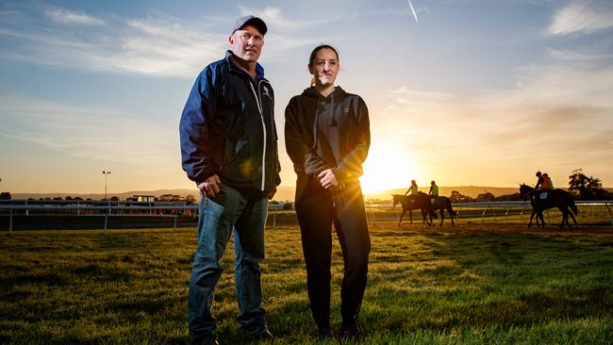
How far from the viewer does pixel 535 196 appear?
2038cm

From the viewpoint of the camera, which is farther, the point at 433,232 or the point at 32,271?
the point at 433,232

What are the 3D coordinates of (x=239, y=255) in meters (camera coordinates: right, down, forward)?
(-0.47, 0.58, 3.43)

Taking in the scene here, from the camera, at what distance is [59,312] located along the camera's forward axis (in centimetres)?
472

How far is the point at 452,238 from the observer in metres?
15.9

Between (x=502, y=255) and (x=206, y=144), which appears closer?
(x=206, y=144)

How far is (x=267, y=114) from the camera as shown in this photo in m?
3.39

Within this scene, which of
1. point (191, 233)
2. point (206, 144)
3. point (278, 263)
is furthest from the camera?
point (191, 233)

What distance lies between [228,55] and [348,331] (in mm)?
2011

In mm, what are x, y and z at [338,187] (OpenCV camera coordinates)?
(202, 93, 3133)

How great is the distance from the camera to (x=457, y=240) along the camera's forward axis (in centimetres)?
1468

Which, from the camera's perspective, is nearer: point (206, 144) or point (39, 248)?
point (206, 144)

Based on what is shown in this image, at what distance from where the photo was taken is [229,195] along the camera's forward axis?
3.14m

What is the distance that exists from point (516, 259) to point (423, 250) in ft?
8.71

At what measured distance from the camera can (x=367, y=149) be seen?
325cm

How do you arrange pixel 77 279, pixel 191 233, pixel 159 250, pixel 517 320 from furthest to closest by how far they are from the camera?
pixel 191 233 → pixel 159 250 → pixel 77 279 → pixel 517 320

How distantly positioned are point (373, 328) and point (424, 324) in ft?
1.44

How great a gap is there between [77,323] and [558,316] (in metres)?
4.03

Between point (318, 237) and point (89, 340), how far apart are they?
6.23ft

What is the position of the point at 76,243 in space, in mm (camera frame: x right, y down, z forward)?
(-5800, 1799, 12398)

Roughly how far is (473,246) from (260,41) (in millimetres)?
10765

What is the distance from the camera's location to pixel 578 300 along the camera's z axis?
16.1 feet

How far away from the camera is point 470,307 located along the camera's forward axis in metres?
4.53
